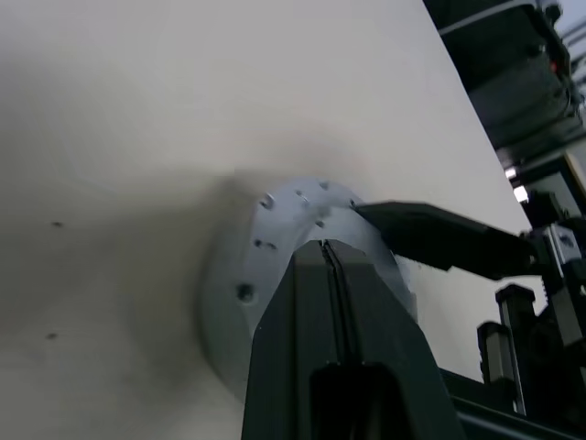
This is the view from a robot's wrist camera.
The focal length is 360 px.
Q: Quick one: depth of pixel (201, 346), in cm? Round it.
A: Approx. 12 centimeters
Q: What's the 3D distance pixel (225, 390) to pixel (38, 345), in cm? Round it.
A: Approx. 6 centimeters
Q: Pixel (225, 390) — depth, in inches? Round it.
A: Approx. 5 inches
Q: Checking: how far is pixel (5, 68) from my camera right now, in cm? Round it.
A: Approx. 11 centimeters
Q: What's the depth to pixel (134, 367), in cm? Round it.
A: Approx. 11 centimeters
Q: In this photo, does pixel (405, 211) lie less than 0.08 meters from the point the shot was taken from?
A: No
